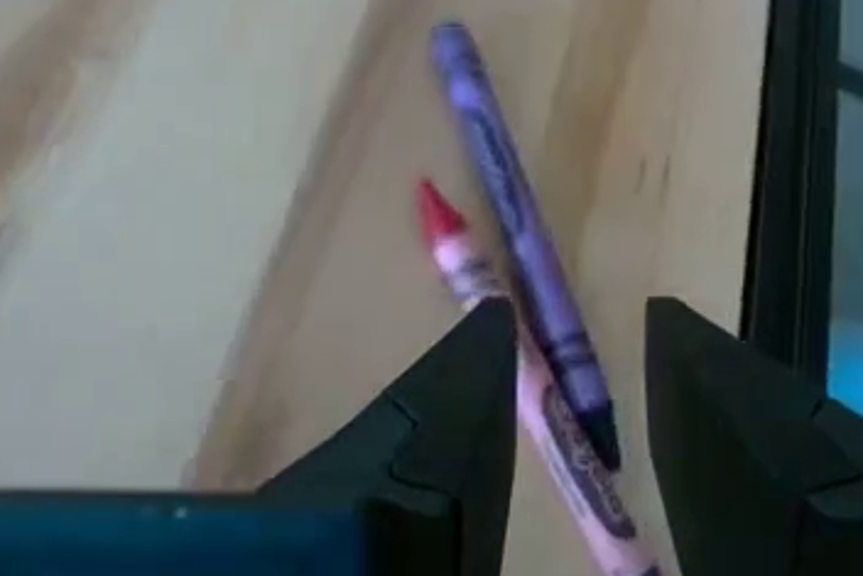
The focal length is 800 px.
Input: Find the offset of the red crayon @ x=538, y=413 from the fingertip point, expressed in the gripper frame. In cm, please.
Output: Left 0.6 cm / down 3.0 cm / forward 2.5 cm.
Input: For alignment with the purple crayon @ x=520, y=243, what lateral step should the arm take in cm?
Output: Left 0.9 cm.
